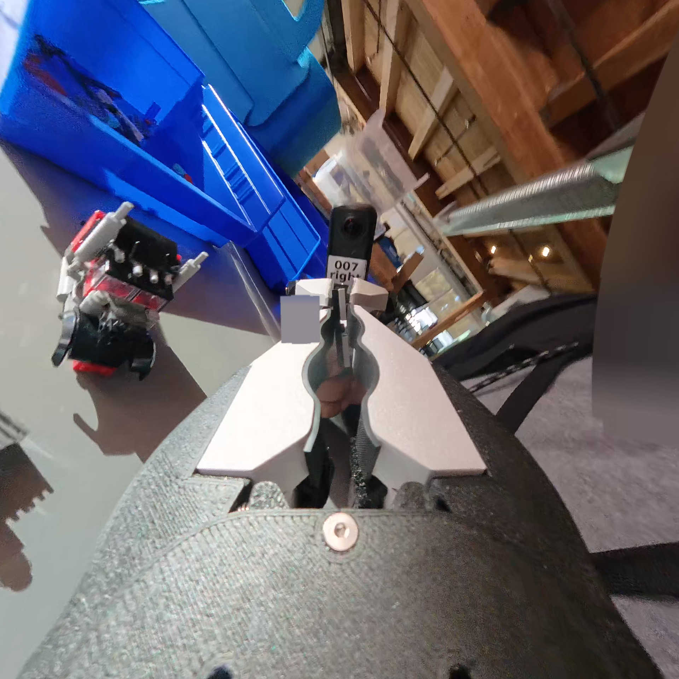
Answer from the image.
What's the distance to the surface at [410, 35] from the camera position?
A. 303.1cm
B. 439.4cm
B.
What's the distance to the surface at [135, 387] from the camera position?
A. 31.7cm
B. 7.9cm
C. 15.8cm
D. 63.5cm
C.
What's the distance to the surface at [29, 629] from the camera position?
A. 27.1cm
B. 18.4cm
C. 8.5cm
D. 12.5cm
C.
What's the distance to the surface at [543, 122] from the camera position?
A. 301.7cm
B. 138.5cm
A.
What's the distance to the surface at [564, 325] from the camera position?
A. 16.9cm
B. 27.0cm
B.
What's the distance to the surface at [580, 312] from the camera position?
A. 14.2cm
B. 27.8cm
B.
